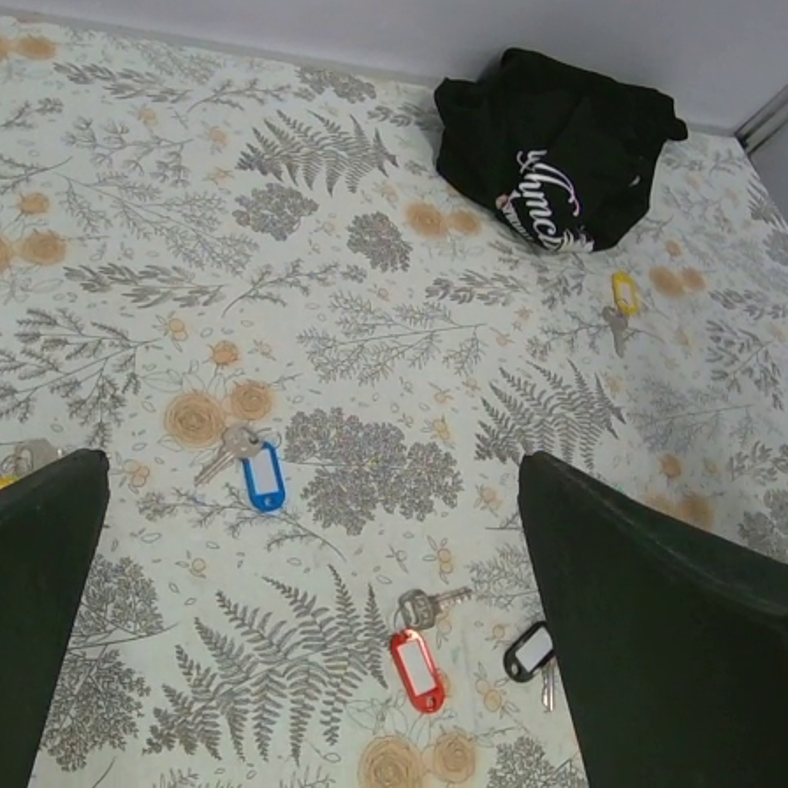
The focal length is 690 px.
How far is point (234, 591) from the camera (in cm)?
39.8
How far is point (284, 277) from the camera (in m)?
0.520
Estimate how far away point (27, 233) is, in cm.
46.6
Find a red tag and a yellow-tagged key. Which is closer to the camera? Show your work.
Red tag: at (414, 660), depth ≈ 41.0 cm
Yellow-tagged key: at (625, 287), depth ≈ 64.6 cm
Comparison: 41.0 < 64.6
Closer to the camera: red tag
